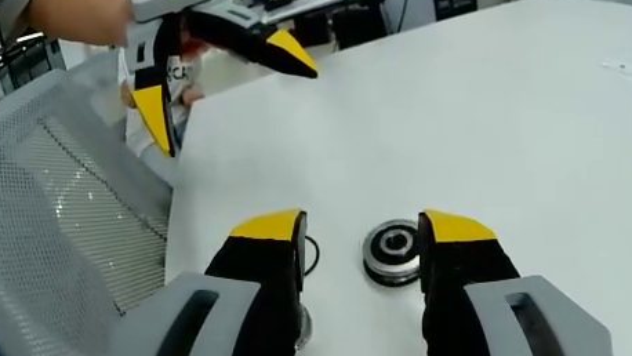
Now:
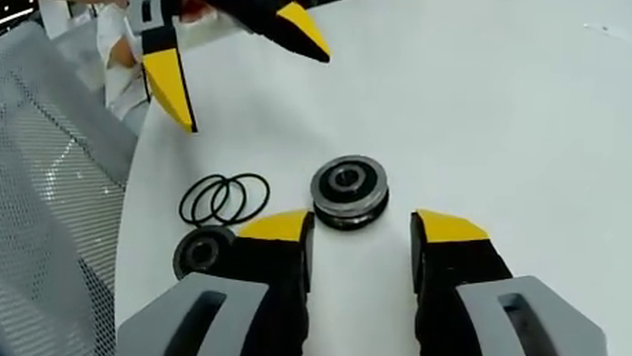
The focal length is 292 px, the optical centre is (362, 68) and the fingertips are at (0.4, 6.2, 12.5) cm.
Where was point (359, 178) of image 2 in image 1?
[407, 243]
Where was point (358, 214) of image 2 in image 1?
[406, 274]
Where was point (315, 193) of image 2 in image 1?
[366, 253]
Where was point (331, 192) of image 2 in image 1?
[381, 254]
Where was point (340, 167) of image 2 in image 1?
[390, 231]
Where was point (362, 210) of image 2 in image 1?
[409, 271]
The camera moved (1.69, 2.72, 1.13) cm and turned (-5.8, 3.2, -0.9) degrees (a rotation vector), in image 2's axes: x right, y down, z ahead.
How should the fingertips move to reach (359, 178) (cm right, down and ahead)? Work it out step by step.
In image 1: (407, 243)
Lens distortion: too large to triangulate
Estimated depth ≈ 14.4 cm
Right of the camera ≈ -0.1 cm
Down from the camera ≈ 5.7 cm
Offset = (right, down, depth) − fingertips = (-0.1, 5.7, 14.4) − (0.4, 6.2, 12.5) = (-0.5, -0.5, 1.9) cm
Between the fingers? no
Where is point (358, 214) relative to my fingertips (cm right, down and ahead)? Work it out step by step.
In image 1: (406, 274)
Lens distortion: too large to triangulate
Estimated depth ≈ 13.2 cm
Right of the camera ≈ -0.2 cm
Down from the camera ≈ 7.3 cm
Offset = (right, down, depth) − fingertips = (-0.2, 7.3, 13.2) − (0.4, 6.2, 12.5) = (-0.6, 1.1, 0.7) cm
Between the fingers? maybe
